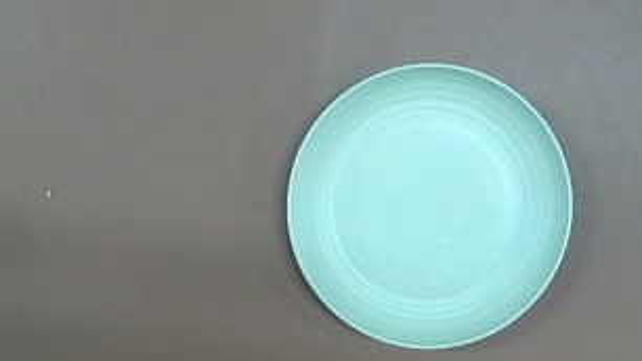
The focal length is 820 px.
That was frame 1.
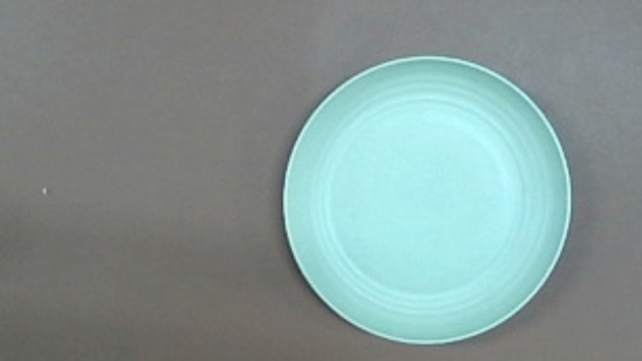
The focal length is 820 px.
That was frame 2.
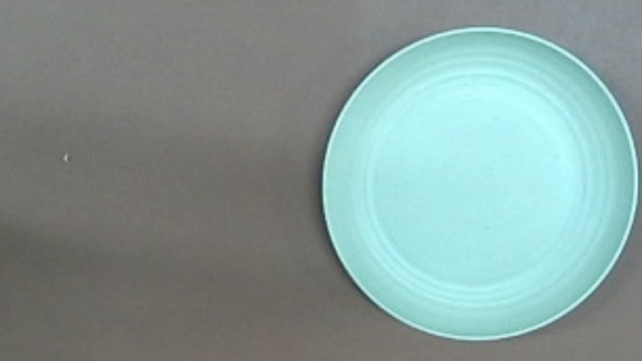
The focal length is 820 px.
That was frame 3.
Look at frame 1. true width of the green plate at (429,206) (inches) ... 9
